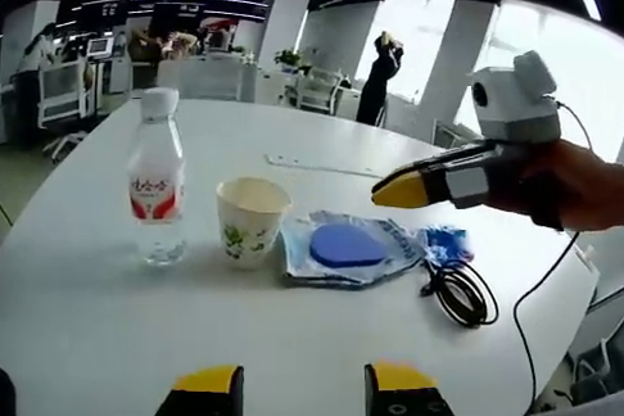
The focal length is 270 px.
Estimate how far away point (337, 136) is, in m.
0.815
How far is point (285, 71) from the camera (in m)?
3.082
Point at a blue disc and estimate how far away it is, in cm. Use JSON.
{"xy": [338, 244], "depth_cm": 34.5}
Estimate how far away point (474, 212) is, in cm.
65.6
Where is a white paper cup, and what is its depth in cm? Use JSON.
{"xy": [252, 225], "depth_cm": 24.5}
